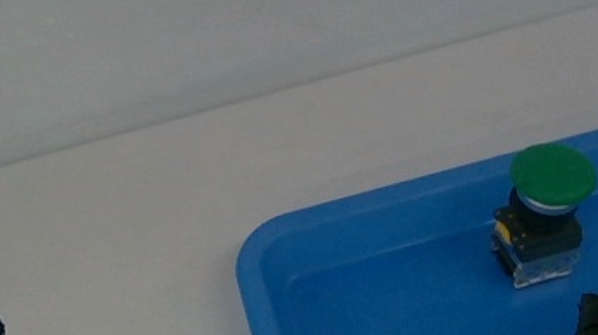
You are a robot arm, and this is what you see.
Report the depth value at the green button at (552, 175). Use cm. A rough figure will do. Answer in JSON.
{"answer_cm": 33}

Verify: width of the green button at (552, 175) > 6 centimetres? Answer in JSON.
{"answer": false}

